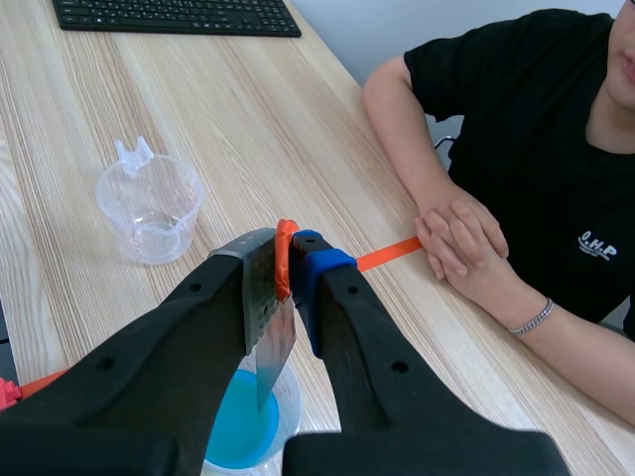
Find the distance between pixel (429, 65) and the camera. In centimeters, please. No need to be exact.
61 centimeters.

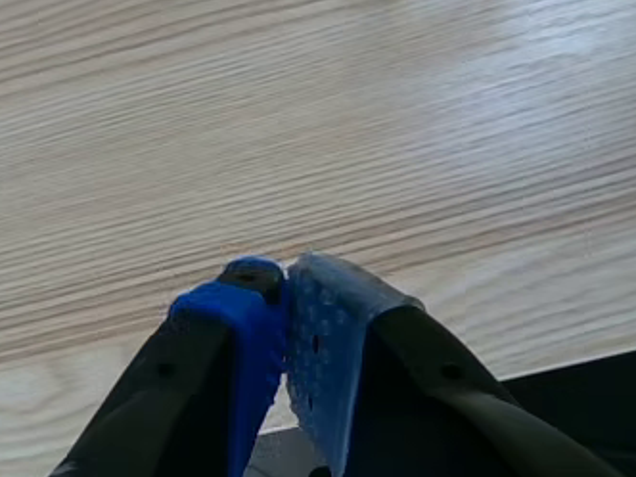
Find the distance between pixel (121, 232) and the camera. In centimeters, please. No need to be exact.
23 centimeters.

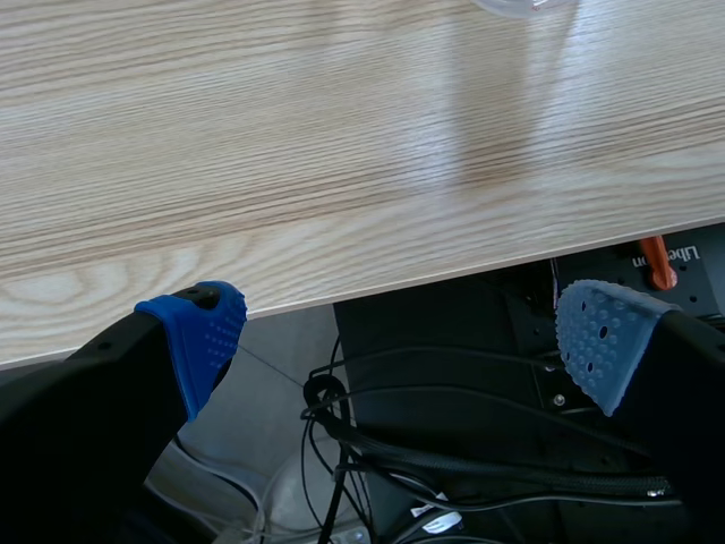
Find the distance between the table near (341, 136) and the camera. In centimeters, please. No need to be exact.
20 centimeters.

